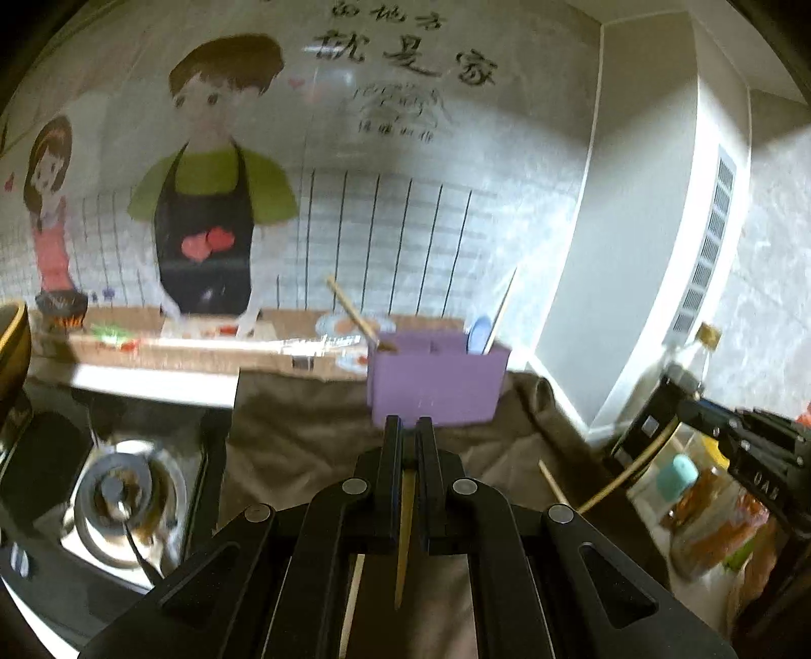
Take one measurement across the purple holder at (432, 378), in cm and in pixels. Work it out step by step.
Physical size ~ 13.8 cm
Opposite edges: (438, 331), (439, 425)
Size in pixels = sqrt((439 - 438)**2 + (425 - 331)**2) = 94 px
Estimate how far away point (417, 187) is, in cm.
36.3
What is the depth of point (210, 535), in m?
0.227
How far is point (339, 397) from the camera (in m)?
0.437
